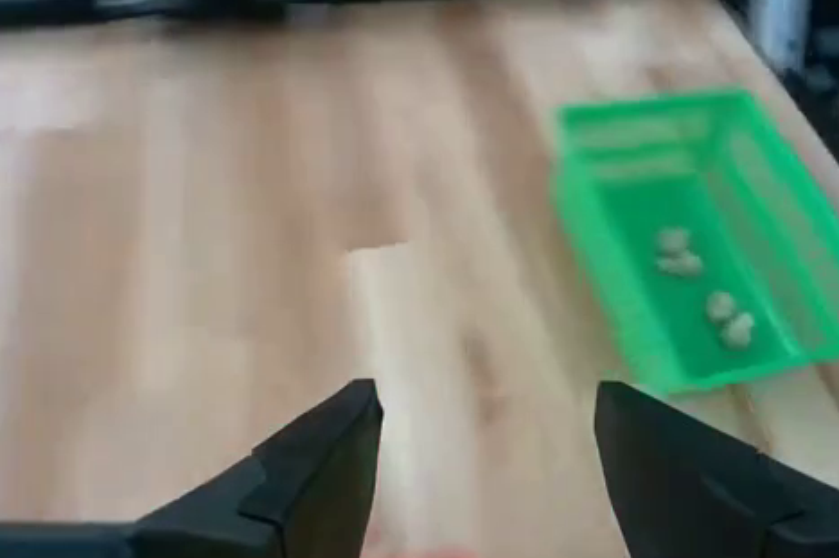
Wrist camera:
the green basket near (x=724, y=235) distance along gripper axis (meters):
0.22
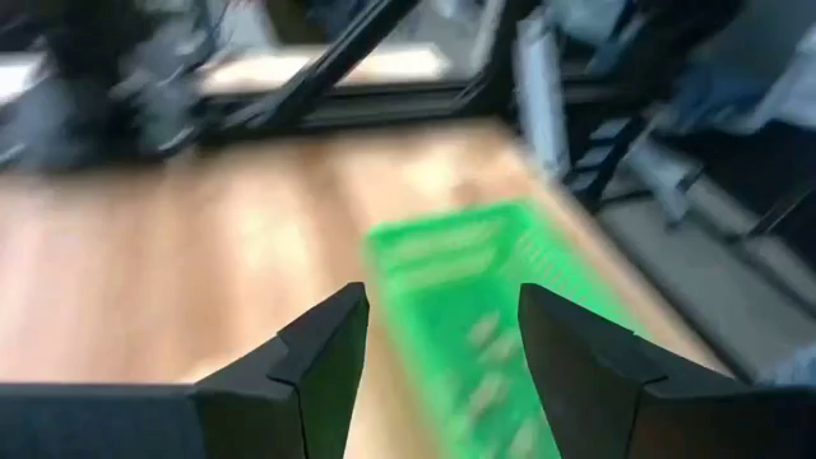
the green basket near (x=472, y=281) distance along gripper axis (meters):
0.16
